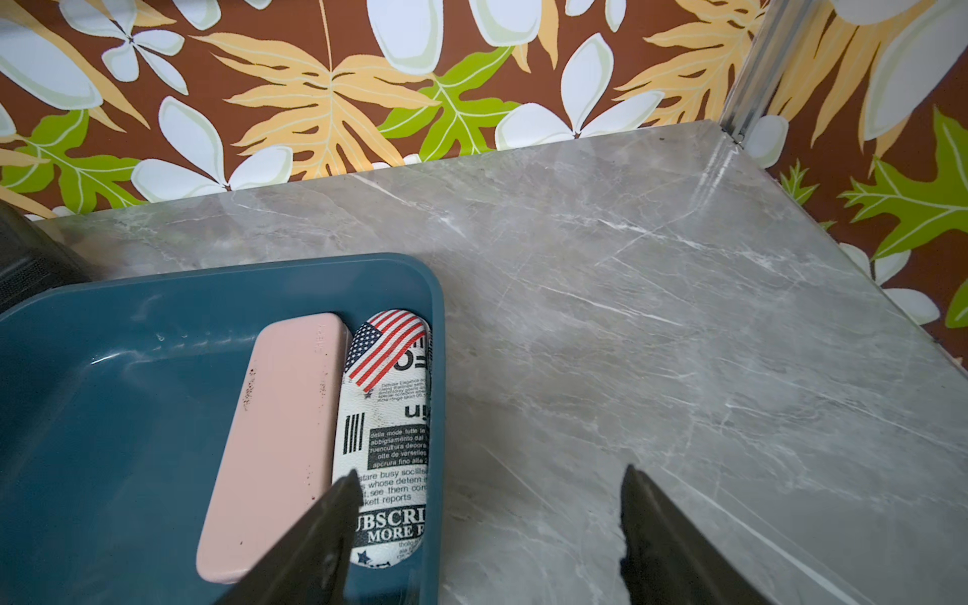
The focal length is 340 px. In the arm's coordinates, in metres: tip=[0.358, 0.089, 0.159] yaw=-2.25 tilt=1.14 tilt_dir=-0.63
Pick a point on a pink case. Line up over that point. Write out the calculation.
Pink case: pixel (277, 459)
Going straight down, the gripper lands at: (506, 550)
Gap right in the image: about -0.144 m
Gap up in the image: about 0.041 m
Image right, in the arm's axes = (cos(yaw), sin(yaw)) = (cos(-2.25), sin(-2.25)) = (-0.628, -0.778)
Image up, in the arm's axes = (-sin(yaw), cos(yaw)) = (0.778, -0.628)
Move = gap right * image right + gap up * image up = -0.144 * (-0.628, -0.778) + 0.041 * (0.778, -0.628) = (0.122, 0.086) m
Goal = tip + move = (0.358, 0.089) + (0.122, 0.086) = (0.480, 0.175) m
Distance to move = sqrt(0.122^2 + 0.086^2) = 0.149 m
Lined up before the move (within 0.02 m)? 0.149 >= 0.02, so no
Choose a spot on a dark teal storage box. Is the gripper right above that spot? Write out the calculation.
Dark teal storage box: pixel (126, 356)
Going straight down, the gripper lands at: (506, 550)
Gap right in the image: about -0.333 m
Gap up in the image: about 0.129 m
Image right, in the arm's axes = (cos(yaw), sin(yaw)) = (cos(-2.25), sin(-2.25)) = (-0.628, -0.778)
Image up, in the arm's axes = (-sin(yaw), cos(yaw)) = (0.778, -0.628)
Move = gap right * image right + gap up * image up = -0.333 * (-0.628, -0.778) + 0.129 * (0.778, -0.628) = (0.309, 0.178) m
Goal = tip + move = (0.358, 0.089) + (0.309, 0.178) = (0.667, 0.267) m
Distance to move = sqrt(0.309^2 + 0.178^2) = 0.357 m
Lined up (within 0.02 m)? 0.357 >= 0.02, so no
